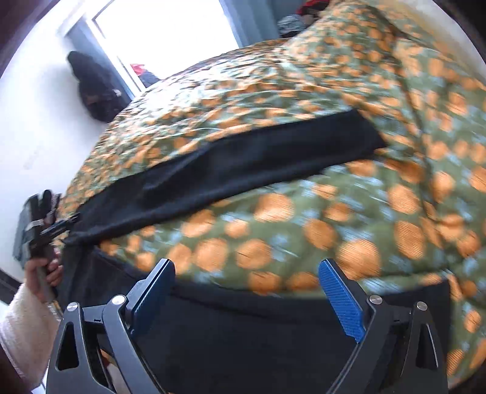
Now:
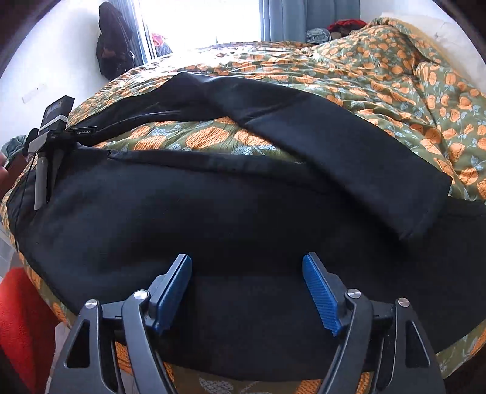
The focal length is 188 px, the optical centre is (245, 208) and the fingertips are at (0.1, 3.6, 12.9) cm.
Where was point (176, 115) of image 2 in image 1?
[158, 215]
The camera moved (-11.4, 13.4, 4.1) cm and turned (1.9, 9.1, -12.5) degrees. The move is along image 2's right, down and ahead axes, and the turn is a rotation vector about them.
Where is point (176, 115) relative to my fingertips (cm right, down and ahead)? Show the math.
Same point in image 1: (158, 215)
Lens distortion: too large to triangulate
Estimated depth ≈ 23.9 cm
Right of the camera ≈ -10.2 cm
Down from the camera ≈ -13.8 cm
From the fingertips = (right, down, depth) − fingertips = (-10.2, -13.8, 23.9) − (0.1, 3.6, 12.9) = (-10.3, -17.4, 11.0) cm
Would closing now pinch that exact spot? no
